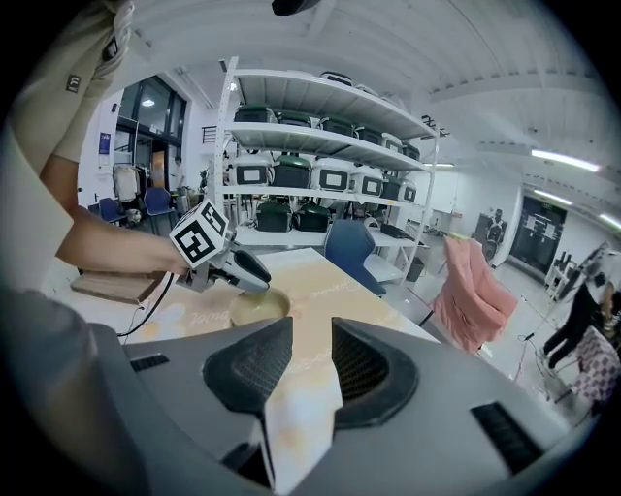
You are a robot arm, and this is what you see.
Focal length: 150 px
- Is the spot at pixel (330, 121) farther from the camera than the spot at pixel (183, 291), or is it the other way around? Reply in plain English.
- As for the spot at pixel (330, 121) and the spot at pixel (183, 291), the farther away is the spot at pixel (330, 121).
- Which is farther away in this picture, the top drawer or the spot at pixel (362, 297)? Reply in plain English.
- No top drawer in view, so I can't say.
